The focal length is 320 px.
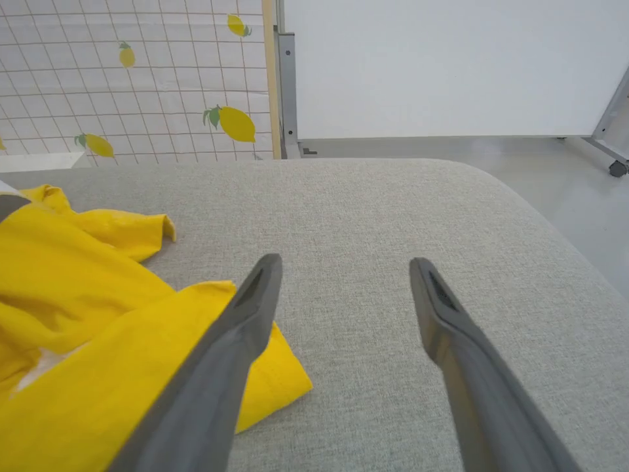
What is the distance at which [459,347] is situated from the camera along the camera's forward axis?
7.0 centimetres

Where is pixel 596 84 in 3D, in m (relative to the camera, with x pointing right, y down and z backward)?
(0.941, -0.506, -0.987)

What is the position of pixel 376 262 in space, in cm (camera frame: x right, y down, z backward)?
(4.7, 2.1, -24.5)

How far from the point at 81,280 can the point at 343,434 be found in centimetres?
16.1

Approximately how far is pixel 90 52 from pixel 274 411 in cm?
81.3

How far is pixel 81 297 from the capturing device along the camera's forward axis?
0.174 m

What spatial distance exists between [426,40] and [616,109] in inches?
30.13

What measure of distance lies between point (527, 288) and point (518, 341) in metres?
0.055

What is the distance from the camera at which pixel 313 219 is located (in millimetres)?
276

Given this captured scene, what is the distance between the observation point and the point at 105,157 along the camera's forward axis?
81.1 cm

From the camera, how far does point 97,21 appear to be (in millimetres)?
628

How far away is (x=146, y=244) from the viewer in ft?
0.740

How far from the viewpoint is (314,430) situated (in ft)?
0.513

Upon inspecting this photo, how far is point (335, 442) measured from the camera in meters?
0.153

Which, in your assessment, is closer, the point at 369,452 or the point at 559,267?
the point at 369,452

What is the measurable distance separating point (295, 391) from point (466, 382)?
0.118m

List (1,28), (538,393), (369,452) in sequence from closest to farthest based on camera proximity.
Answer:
(369,452), (538,393), (1,28)

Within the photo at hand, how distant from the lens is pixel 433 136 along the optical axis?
42.24 inches

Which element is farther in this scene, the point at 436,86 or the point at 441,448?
the point at 436,86

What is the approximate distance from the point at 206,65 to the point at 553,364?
2.556 feet

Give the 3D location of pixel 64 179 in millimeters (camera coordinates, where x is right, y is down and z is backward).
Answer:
(-242, -54, -318)

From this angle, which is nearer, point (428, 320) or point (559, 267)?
point (428, 320)

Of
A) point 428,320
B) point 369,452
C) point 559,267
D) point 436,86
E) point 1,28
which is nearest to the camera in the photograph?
point 428,320
